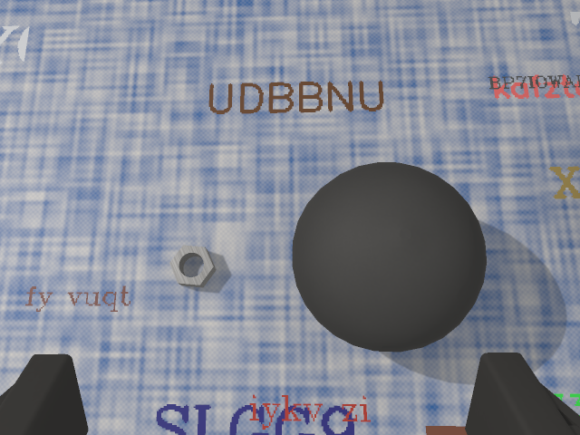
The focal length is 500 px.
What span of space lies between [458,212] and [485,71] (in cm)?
11.1

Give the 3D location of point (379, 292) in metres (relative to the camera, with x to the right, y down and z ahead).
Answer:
(0.026, 0.022, 0.148)

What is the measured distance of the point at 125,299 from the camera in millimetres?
209

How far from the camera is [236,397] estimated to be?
0.652 ft

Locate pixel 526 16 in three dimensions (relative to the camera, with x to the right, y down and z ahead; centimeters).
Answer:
(11.4, -9.6, 24.4)

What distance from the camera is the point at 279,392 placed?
0.653 ft

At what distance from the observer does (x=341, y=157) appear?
225 mm

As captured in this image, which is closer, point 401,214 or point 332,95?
point 401,214

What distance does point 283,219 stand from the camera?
8.58 inches

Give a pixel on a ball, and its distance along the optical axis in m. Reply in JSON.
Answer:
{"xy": [389, 256], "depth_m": 0.147}

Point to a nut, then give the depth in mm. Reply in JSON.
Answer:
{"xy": [181, 260], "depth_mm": 207}

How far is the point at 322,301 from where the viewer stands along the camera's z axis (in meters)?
0.160

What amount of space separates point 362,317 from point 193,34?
0.165 metres

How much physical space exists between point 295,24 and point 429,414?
7.28 inches

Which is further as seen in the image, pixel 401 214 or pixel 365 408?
pixel 365 408

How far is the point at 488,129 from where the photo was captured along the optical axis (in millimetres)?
229

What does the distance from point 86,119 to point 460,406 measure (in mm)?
205

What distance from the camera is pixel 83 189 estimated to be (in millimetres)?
222

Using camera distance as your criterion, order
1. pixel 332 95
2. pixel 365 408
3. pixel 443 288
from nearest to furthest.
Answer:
pixel 443 288 → pixel 365 408 → pixel 332 95
